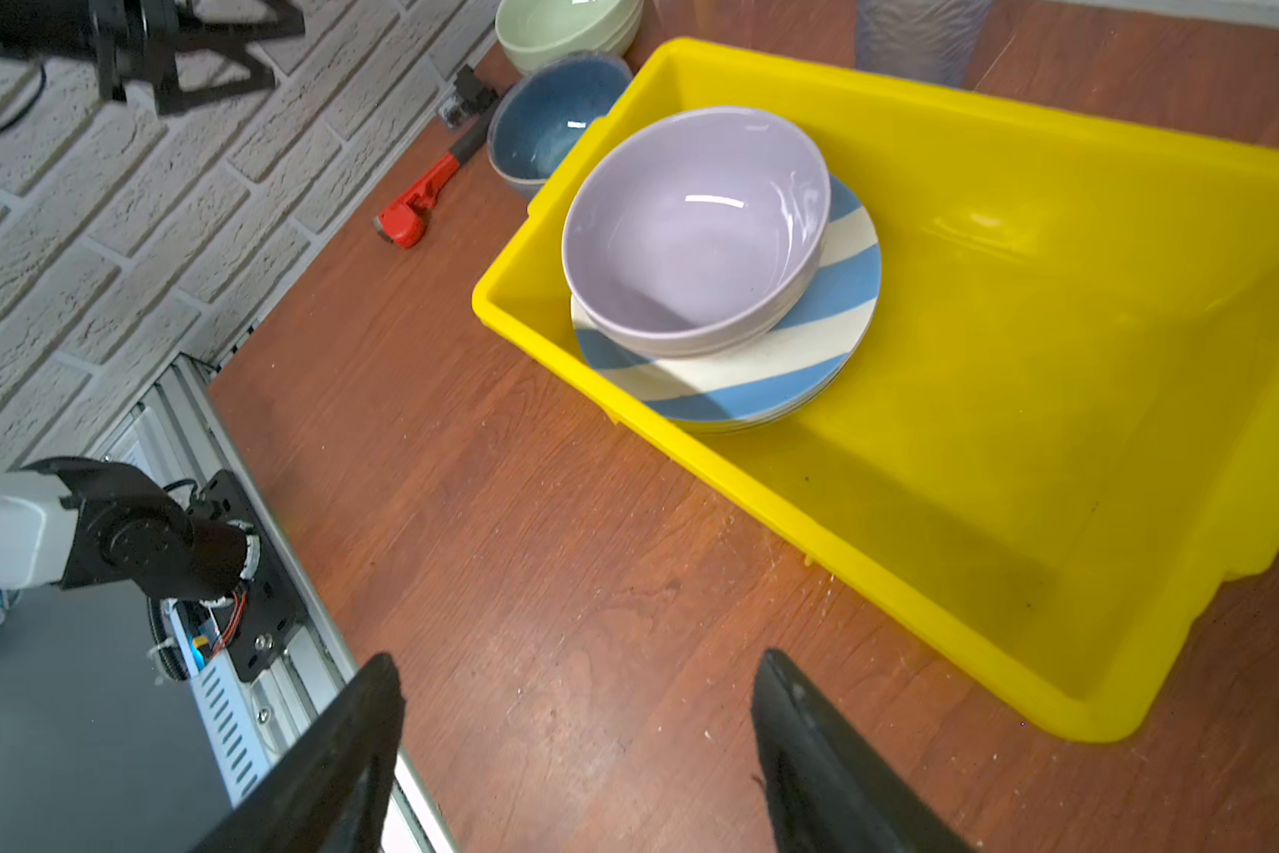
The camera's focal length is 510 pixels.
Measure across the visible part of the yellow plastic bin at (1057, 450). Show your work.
Actual span ~ 24.5 cm
Edge pixels: (788, 539), (1093, 118)
Span in pixels = sqrt((1093 - 788)**2 + (539 - 118)**2) = 520 px
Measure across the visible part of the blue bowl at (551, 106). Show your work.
Actual span ~ 13.4 cm
Edge pixels: (497, 171), (599, 54)
Span in pixels = sqrt((599 - 497)**2 + (171 - 54)**2) = 155 px
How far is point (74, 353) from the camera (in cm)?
57.5
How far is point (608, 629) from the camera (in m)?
0.338
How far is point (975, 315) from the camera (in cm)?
31.9
